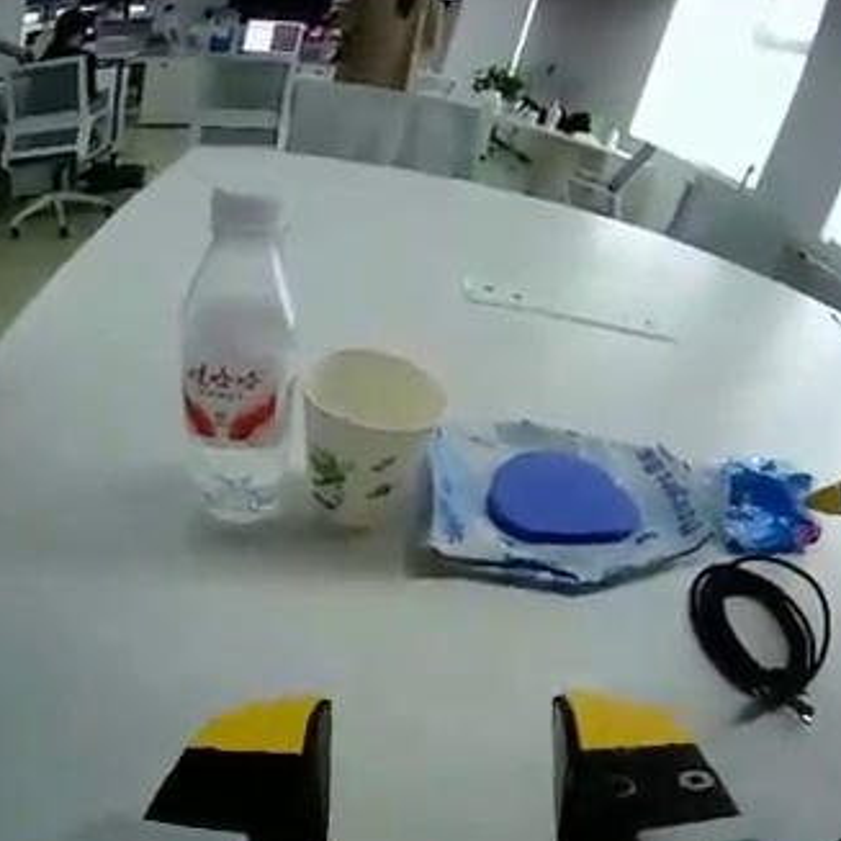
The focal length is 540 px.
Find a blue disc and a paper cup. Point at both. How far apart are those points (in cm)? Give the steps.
Blue disc: pixel (549, 495), depth ≈ 34.8 cm
Paper cup: pixel (371, 402), depth ≈ 28.6 cm
Offset in the image plane ≈ 11.9 cm
Depth offset = 34.8 - 28.6 = 6.2 cm
Straight-line distance = √(offset in the image plane² + depth offset²) = √(11.9² + 6.2²) = 13.4 cm
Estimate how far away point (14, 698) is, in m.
0.174
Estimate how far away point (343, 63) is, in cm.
217.8
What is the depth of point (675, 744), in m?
0.088
